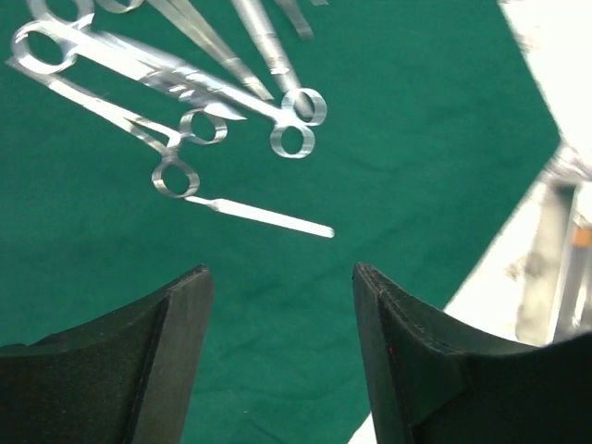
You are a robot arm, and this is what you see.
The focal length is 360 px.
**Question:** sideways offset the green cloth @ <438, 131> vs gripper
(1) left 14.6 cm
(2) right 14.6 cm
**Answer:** (2)

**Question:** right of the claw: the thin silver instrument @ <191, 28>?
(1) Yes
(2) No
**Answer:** (2)

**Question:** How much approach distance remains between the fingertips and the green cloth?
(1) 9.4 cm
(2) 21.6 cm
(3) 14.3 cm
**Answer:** (2)

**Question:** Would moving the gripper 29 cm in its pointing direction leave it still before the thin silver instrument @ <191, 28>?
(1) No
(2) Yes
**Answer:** (1)

